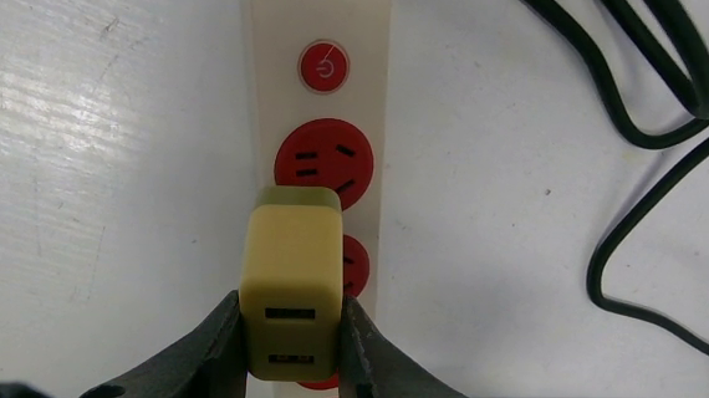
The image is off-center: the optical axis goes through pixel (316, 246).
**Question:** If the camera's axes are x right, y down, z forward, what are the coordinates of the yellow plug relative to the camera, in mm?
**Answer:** (-7, 9, 128)

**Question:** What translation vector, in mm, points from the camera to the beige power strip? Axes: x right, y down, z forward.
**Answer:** (0, -73, 154)

